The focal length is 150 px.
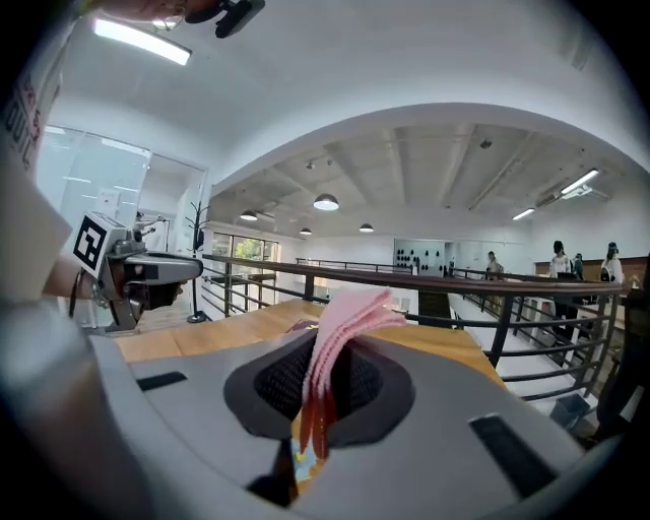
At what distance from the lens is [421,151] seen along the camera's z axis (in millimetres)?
2597

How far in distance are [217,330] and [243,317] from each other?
148 millimetres

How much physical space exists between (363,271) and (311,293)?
41.5cm

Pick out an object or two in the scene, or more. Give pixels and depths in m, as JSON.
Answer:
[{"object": "folded pink cloth", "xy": [343, 323], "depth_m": 0.078}]

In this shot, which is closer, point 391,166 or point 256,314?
point 256,314

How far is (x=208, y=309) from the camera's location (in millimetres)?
1986

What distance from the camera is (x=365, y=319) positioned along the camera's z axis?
0.08 meters

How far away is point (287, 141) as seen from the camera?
117.8 cm

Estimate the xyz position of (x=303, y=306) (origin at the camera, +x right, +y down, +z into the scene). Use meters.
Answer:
(-0.129, 0.282, 0.828)

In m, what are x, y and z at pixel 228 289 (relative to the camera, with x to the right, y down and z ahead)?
(-1.213, 0.425, 1.691)

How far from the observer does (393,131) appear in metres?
2.26

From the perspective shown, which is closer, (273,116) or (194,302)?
(273,116)

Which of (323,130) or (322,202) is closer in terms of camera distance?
(323,130)

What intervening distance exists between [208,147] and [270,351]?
2988 millimetres

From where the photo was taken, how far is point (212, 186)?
1.96 m

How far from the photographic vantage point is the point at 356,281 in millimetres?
899

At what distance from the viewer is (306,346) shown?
0.274ft

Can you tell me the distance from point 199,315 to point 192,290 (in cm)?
37.5
